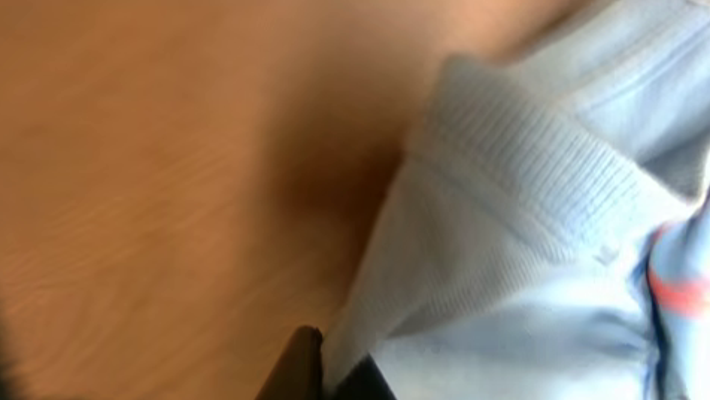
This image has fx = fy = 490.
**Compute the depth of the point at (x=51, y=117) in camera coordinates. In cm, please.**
24.4 centimeters

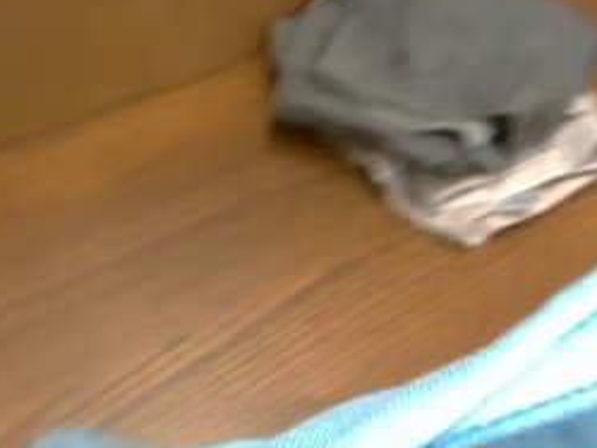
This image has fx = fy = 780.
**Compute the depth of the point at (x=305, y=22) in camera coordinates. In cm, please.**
75.9 centimeters

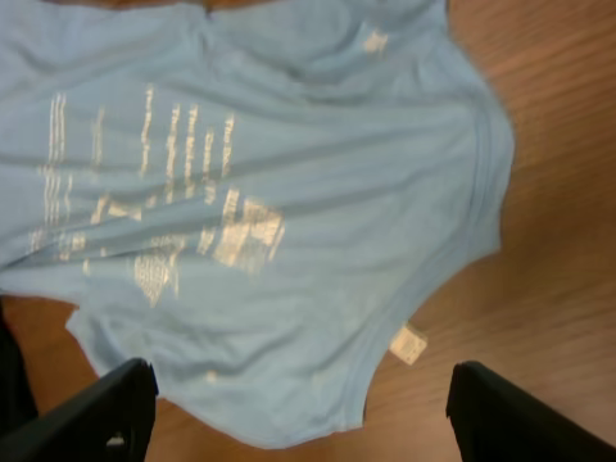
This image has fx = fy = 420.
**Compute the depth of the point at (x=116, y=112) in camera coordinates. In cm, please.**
41.8 centimeters

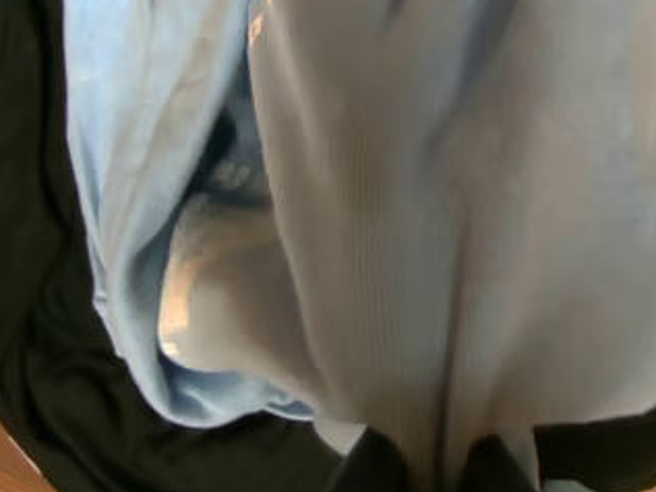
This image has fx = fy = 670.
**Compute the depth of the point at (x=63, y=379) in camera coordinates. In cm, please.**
34.8 centimeters

